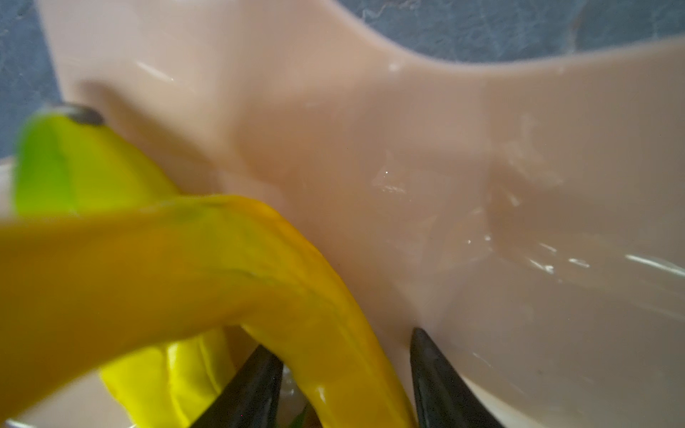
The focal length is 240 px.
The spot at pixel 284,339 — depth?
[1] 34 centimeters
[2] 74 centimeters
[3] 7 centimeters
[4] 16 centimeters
3
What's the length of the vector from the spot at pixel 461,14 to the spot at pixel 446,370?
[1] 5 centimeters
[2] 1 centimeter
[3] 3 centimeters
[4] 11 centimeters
4
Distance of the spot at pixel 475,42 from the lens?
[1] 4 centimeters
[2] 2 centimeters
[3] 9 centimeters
3
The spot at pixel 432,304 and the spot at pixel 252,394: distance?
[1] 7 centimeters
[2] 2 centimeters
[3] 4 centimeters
1
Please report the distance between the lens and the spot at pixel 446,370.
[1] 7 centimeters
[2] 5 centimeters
1
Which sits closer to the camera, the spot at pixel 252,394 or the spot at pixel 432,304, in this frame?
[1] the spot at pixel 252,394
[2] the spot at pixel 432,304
1
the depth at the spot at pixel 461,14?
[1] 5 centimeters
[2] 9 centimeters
2
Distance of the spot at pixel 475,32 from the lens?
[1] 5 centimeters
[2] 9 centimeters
2
